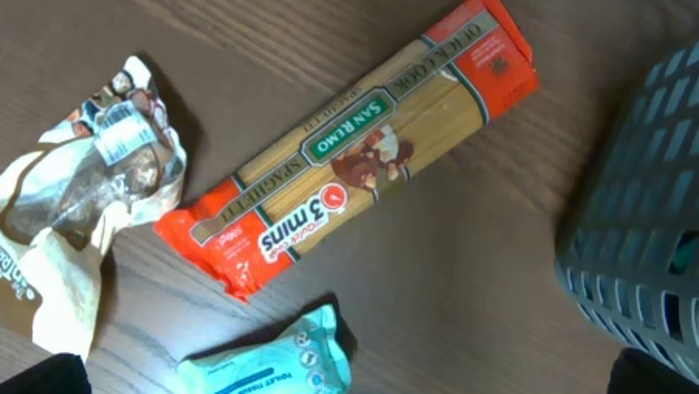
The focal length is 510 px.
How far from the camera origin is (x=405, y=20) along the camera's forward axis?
0.421 m

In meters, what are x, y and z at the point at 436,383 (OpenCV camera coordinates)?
(0.069, 0.151, 0.411)

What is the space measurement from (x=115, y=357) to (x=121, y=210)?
122mm

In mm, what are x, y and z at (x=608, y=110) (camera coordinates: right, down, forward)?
(213, -71, 435)

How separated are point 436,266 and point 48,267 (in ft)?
0.954

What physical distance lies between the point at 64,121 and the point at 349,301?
0.267 metres

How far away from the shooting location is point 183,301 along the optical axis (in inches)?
15.44

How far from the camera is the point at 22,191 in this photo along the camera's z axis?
37.0 cm

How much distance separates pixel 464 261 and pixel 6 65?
404mm

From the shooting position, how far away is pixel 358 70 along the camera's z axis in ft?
1.360

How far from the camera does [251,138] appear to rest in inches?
15.88

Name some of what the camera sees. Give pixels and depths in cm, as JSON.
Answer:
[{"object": "slanting spaghetti packet", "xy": [351, 158], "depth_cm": 37.3}]

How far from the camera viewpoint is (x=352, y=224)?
1.341ft

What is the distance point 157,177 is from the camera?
1.155 feet

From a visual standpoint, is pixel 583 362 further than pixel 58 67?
Yes

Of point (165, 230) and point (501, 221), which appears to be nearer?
point (165, 230)

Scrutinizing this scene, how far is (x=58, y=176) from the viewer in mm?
363

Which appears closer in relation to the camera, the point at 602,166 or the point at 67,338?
the point at 67,338
